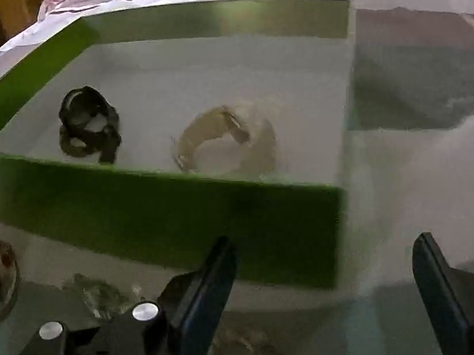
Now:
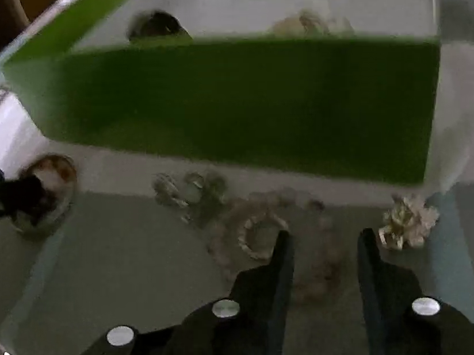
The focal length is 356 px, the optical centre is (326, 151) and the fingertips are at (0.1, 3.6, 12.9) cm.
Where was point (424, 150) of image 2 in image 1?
[337, 265]
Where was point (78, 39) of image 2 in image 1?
[12, 116]
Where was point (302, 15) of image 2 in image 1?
[224, 110]
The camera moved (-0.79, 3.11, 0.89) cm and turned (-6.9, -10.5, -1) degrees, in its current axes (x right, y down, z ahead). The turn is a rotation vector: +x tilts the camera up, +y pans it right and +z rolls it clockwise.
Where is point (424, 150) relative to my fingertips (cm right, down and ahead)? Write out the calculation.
In image 1: (337, 265)
Lens distortion: small
Corrected for the turn = (337, 265) rotated by (6.9, 10.5, 1) degrees = (400, 222)
Parallax in y = 222 - 150 = 72 px
Pixels from centre = 222 - 151 = 71 px
Depth = (focal length × move down - pixels from centre × move ahead) / parallax = (356 × 3.11 - 71 × 0.89) / 72 = (1107.16 - 63.19) / 72 = 1043.97 / 72 = 14.5 cm
Right of the camera = (x - centre x) × depth / focal length = (424 - 326) × 14.5 / 356 = 4.0 cm
Down from the camera = (y - centre y) × depth / focal length = (150 - 151) × 14.5 / 356 = 0.0 cm
From the fingertips = (right, down, depth) - fingertips = (4.0, 0.0, 14.5) - (0.1, 3.6, 12.9) = (3.9, -3.6, 1.6) cm
Between the fingers? no
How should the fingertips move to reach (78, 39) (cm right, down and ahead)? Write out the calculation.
In image 1: (12, 116)
Lens distortion: too large to triangulate
Depth by eye ≈ 23.4 cm
Right of the camera ≈ -20.9 cm
Down from the camera ≈ -9.4 cm
From the fingertips = (right, down, depth) - fingertips = (-20.9, -9.4, 23.4) - (0.1, 3.6, 12.9) = (-21.0, -13.0, 10.5) cm
Between the fingers? no
